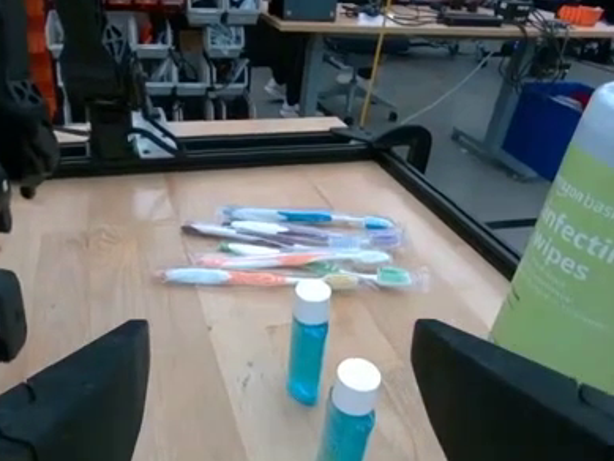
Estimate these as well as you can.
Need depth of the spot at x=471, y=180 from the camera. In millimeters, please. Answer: 2805 millimeters or so.
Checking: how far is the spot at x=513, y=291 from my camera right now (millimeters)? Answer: 379 millimeters, roughly.
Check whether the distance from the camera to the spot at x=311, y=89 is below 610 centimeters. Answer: Yep
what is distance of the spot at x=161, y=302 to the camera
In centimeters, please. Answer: It's about 43.2 centimeters away.
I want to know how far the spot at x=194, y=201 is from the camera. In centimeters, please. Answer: Depth: 59.5 centimeters.
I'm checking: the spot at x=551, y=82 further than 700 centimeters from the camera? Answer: Nope
